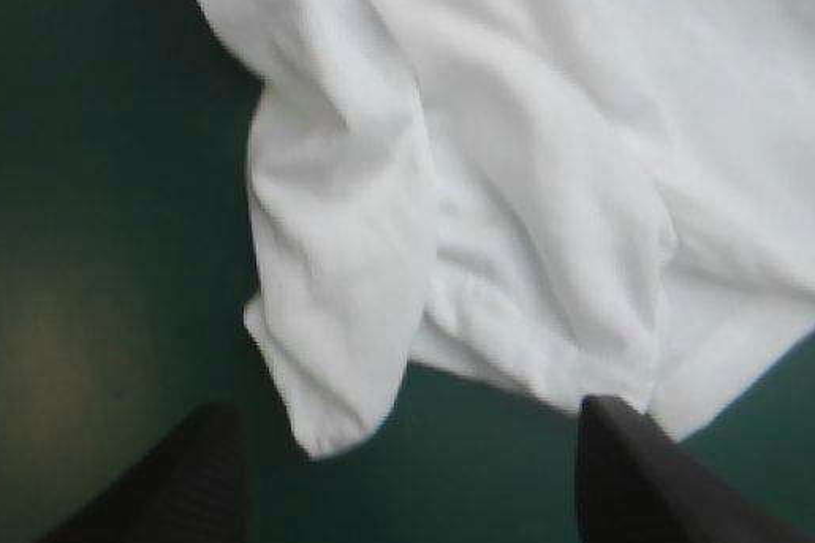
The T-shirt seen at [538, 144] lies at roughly 242 millimeters from the camera.
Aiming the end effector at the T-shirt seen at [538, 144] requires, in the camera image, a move up.
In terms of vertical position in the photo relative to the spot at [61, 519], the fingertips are further up.
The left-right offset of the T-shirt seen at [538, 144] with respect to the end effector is 41 millimeters right.
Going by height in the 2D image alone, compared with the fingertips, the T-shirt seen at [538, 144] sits higher.
